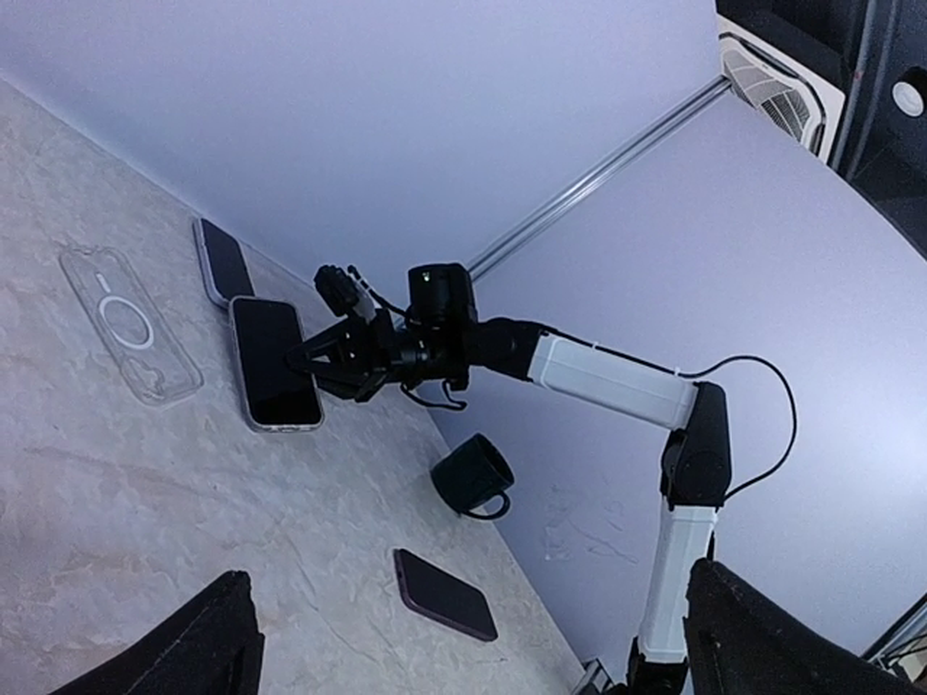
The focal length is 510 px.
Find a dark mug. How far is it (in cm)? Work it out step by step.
Pixel: (471, 477)
Edge pixels: (449, 506), (505, 461)
Span in pixels = √((505 − 449)² + (506 − 461)²) = 72 px
Physical span ≈ 10.5 cm
Distance = focal length × physical span / span in pixels = 510 × 10.5 / 72 = 74.4 cm
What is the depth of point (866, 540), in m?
0.604
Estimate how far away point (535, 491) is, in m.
0.859
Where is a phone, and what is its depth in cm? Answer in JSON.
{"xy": [436, 594], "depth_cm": 46.8}
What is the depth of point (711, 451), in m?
0.462
